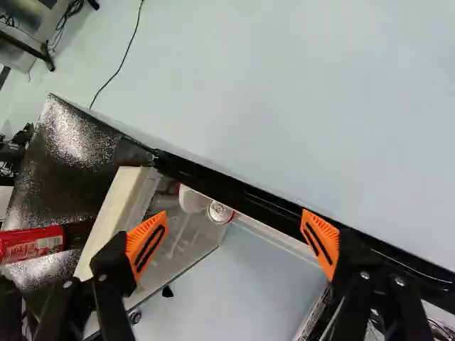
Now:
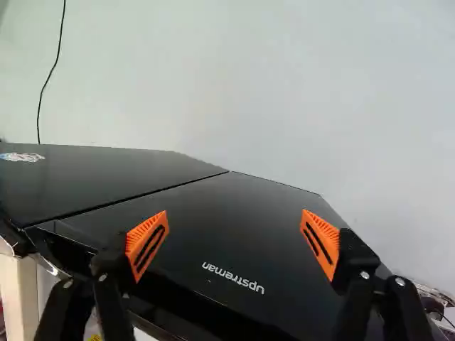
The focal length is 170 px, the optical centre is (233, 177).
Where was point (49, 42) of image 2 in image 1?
[114, 55]
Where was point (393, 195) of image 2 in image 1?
[400, 223]
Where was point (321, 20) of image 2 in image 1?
[344, 71]
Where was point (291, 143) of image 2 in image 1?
[309, 164]
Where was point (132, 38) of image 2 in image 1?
[187, 65]
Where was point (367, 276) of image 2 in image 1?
on the gripper
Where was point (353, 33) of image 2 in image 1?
[369, 83]
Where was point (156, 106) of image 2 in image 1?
[195, 119]
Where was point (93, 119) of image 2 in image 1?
[137, 122]
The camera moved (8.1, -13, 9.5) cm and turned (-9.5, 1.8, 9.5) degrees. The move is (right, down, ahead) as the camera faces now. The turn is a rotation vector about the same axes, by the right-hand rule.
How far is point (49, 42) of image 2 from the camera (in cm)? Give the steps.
Same point in image 1: (114, 55)
Lens distortion: too large to triangulate
Depth ≈ 126.8 cm
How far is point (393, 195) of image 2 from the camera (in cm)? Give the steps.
Same point in image 1: (400, 223)
Lens distortion: small
Corrected for the turn = (400, 223) rotated by (9.5, -1.8, -9.5) degrees = (390, 167)
Parallax in y = 167 − 195 = -28 px
Pixels from centre = 167 − 177 = -10 px
Depth = (focal length × move down − pixels from centre × move ahead) ÷ parallax = (170 × (-13) − (-10) × 9.5) ÷ (-28) = (-2210 − (-95)) ÷ (-28) = -2115 ÷ (-28) = 75.5 cm
